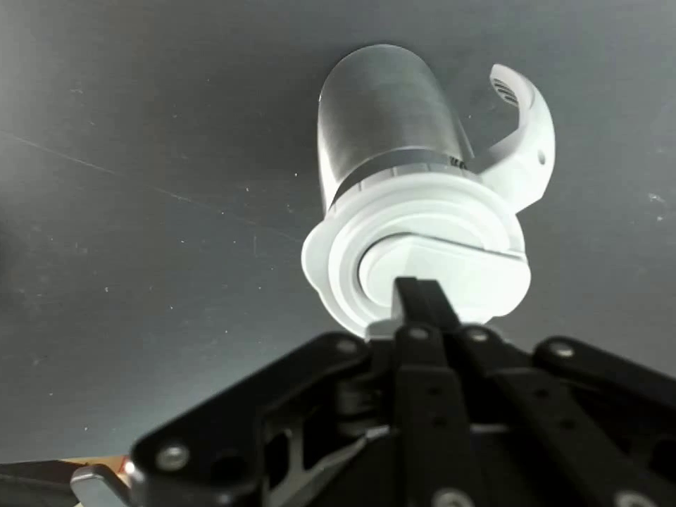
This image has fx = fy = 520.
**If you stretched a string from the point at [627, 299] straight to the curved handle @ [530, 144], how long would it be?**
Best guess: 381 millimeters.

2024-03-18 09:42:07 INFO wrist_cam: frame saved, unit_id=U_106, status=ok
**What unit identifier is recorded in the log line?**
U_106

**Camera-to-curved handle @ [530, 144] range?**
Close to 224 millimeters.

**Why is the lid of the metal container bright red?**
The lid of the metal container is white, not red.

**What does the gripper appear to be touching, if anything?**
The white lid of the container

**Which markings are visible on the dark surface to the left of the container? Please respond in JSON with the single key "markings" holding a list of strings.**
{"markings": ["thin scratch", "small light specks"]}

